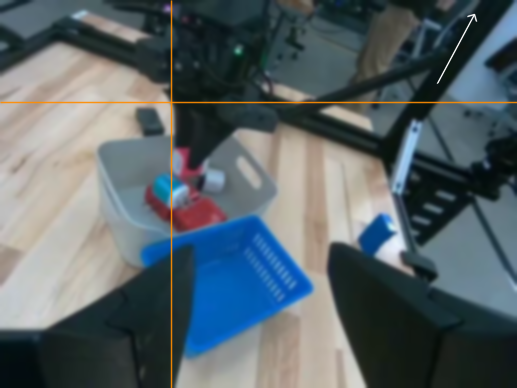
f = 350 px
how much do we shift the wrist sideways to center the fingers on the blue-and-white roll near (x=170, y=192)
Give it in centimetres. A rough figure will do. 9 to the left
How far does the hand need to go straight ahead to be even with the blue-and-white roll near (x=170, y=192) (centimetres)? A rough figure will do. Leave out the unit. 29
